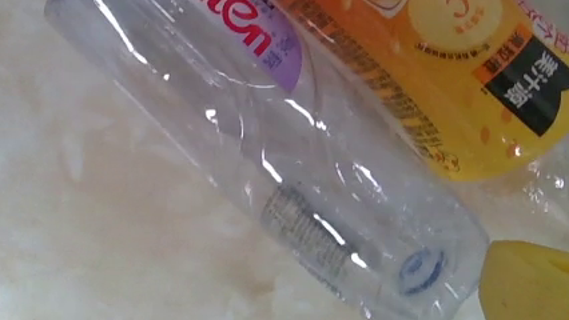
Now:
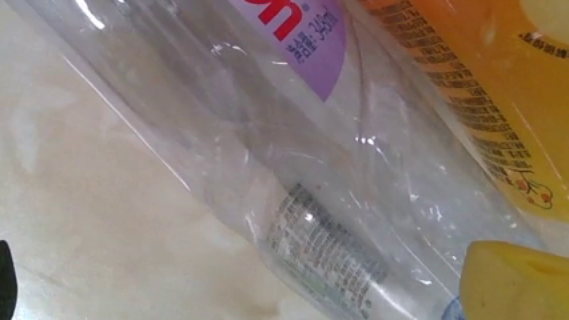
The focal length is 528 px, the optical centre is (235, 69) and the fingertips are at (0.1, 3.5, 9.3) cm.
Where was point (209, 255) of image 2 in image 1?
[218, 243]
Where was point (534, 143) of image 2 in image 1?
[439, 121]
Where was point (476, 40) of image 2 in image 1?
[389, 52]
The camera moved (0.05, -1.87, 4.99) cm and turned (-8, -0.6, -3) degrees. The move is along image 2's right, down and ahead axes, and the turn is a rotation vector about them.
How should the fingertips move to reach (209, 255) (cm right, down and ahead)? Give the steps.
In image 1: (218, 243)
Lens distortion: small
Without the rotation = (218, 243) rotated by (8, 0.6, 3) degrees = (217, 163)
Parallax in y = 163 - 255 = -92 px
Pixels from centre = 163 - 69 = 94 px
Depth = (focal length * move down - pixels from centre * move ahead) / parallax = (528 * (-1.87) - 94 * 4.99) / (-92) = (-987.36 - 469.06) / (-92) = -1456.42 / (-92) = 15.8 cm
Right of the camera = (x - centre x) * depth / focal length = (209 - 235) * 15.8 / 528 = -0.8 cm
Down from the camera = (y - centre y) * depth / focal length = (255 - 69) * 15.8 / 528 = 5.6 cm
From the fingertips = (right, down, depth) - fingertips = (-0.8, 5.6, 15.8) - (0.1, 3.5, 9.3) = (-0.9, 2.1, 6.5) cm
Between the fingers? no
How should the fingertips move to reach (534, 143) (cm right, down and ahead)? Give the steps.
In image 1: (439, 121)
Lens distortion: small
Without the rotation = (439, 121) rotated by (8, 0.6, 3) degrees = (443, 58)
Parallax in x = 443 - 534 = -91 px
Pixels from centre = 443 - 235 = 208 px
Depth = (focal length * move right - pixels from centre * move ahead) / parallax = (528 * 0.05 - 208 * 4.99) / (-91) = (26.4 - 1037.92) / (-91) = -1011.52 / (-91) = 11.1 cm
Right of the camera = (x - centre x) * depth / focal length = (534 - 235) * 11.1 / 528 = 6.3 cm
Down from the camera = (y - centre y) * depth / focal length = (143 - 69) * 11.1 / 528 = 1.6 cm
From the fingertips = (right, down, depth) - fingertips = (6.3, 1.6, 11.1) - (0.1, 3.5, 9.3) = (6.2, -1.9, 1.8) cm
Between the fingers? no
